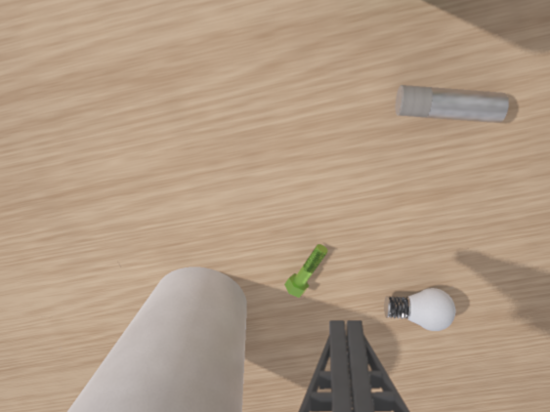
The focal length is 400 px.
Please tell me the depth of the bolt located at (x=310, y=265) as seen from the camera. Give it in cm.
It's 23.8 centimeters away.
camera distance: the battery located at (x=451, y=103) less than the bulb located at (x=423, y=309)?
yep
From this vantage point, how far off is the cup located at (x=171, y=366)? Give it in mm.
Around 187 millimeters.
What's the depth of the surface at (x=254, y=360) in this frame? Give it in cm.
The surface at (x=254, y=360) sits about 30.1 centimeters away.
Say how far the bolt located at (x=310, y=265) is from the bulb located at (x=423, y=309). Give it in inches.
Best guess: 2.9 inches.
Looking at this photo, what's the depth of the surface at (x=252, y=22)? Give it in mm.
About 181 millimeters.
